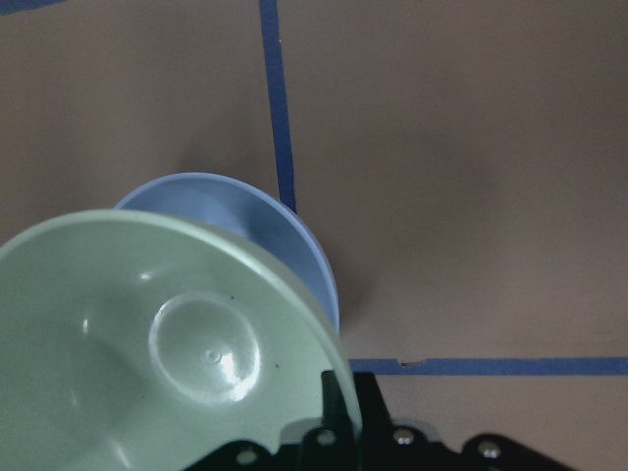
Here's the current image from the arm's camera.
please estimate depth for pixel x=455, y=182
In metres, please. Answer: 0.240
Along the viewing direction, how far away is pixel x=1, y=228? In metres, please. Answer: 0.312
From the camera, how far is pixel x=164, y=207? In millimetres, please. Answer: 260
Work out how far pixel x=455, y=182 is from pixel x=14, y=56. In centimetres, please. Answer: 28.6
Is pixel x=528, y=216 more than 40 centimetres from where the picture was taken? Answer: no
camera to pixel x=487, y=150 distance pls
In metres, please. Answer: 0.234
